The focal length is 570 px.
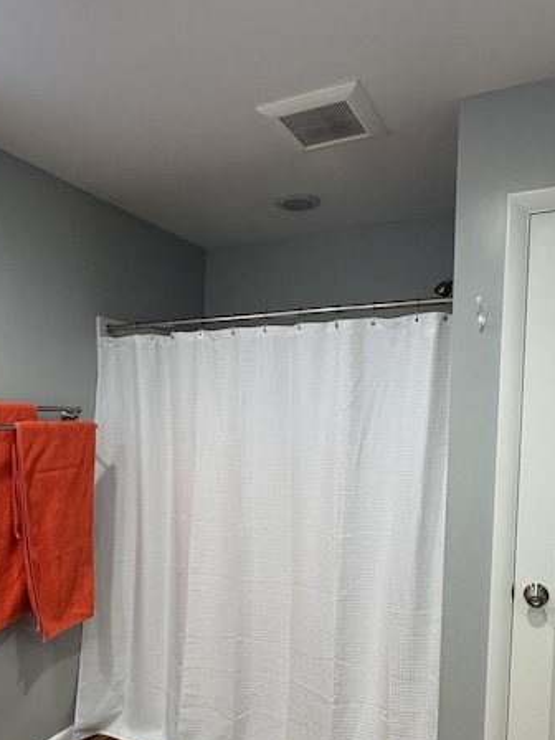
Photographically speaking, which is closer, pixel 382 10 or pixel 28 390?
pixel 382 10

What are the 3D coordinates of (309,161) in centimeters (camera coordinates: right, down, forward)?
(12, -74, 229)

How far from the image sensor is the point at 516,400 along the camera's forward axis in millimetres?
1666

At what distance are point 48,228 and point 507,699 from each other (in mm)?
2337

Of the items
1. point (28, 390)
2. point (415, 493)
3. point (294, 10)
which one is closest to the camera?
point (294, 10)

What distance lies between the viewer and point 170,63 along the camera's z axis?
1.69 metres

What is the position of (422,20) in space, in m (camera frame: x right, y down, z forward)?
(0.34, -0.81, 1.53)

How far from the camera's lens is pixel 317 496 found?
6.66ft

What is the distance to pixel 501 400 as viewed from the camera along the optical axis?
167 centimetres

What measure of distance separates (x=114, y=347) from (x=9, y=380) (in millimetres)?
512

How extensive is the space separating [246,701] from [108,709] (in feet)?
2.27

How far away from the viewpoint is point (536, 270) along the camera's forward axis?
1.71 metres

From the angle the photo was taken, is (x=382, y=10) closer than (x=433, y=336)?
Yes

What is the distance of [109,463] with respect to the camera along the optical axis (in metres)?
2.47

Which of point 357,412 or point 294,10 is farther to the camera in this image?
point 357,412

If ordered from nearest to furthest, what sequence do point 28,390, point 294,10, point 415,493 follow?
1. point 294,10
2. point 415,493
3. point 28,390

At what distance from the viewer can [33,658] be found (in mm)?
2100

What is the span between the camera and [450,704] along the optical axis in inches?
65.1

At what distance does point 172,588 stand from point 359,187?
1.84 metres

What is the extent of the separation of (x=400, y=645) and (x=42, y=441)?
146 cm

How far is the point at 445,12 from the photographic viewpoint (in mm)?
1501

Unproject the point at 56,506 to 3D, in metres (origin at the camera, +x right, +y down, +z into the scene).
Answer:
(-0.84, 0.54, 2.11)

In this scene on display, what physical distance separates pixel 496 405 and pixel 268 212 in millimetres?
1548
